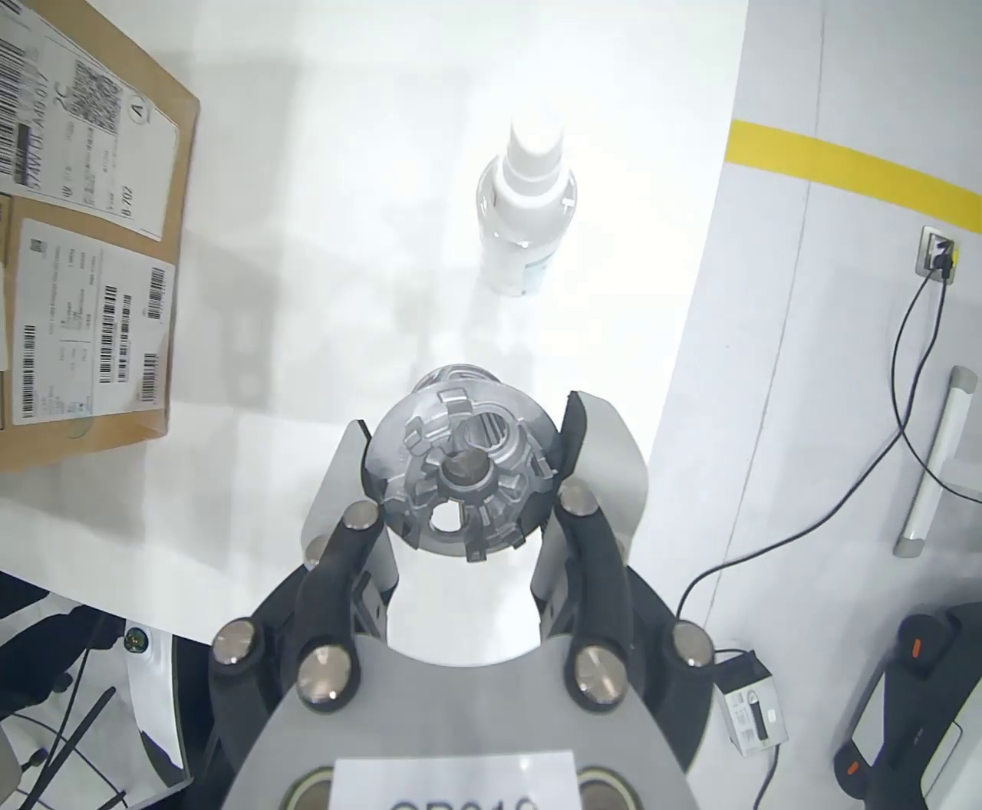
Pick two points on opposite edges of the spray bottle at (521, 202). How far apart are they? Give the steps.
True size ≈ 3.8 cm
Endpoints: (478, 181), (568, 226)
Size in pixels = √((568 - 478)² + (226 - 181)²) = 101 px
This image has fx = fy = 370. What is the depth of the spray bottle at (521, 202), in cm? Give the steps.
Distance from the camera = focal length × true size / size in pixels = 370 × 3.8 / 101 = 13.9 cm
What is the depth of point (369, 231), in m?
0.234
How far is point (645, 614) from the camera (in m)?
0.071
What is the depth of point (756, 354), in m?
0.786
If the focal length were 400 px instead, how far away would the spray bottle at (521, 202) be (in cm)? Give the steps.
Distance from the camera = focal length × true size / size in pixels = 400 × 3.8 / 101 = 15.0 cm
